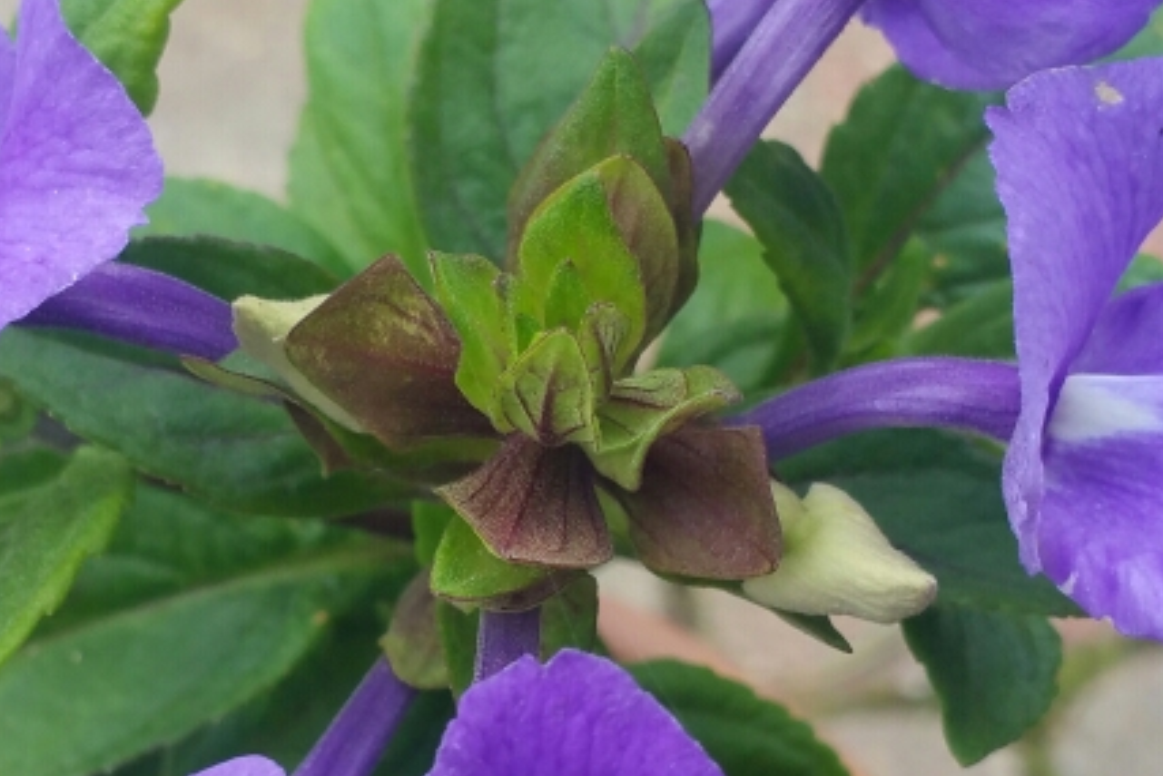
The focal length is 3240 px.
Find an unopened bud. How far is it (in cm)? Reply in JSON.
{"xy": [837, 562], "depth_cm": 22.6}
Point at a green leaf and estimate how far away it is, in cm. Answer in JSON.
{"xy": [134, 663], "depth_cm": 27.8}
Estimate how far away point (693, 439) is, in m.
0.23
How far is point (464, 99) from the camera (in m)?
0.28
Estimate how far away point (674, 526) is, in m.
0.23
